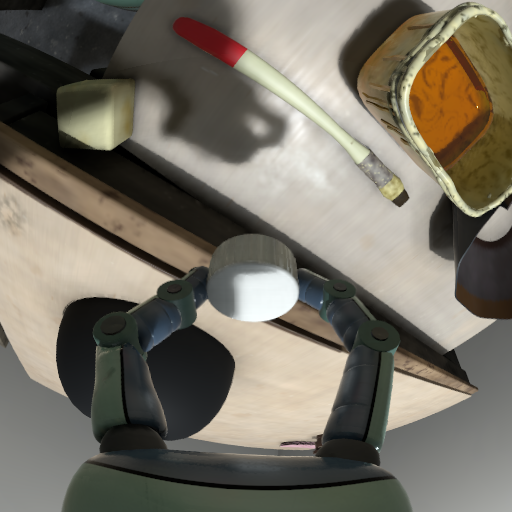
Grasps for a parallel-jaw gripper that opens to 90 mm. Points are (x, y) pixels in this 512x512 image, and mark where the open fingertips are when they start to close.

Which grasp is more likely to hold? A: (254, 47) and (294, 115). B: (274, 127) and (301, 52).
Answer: B

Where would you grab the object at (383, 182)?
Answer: [[297, 130], [330, 93]]

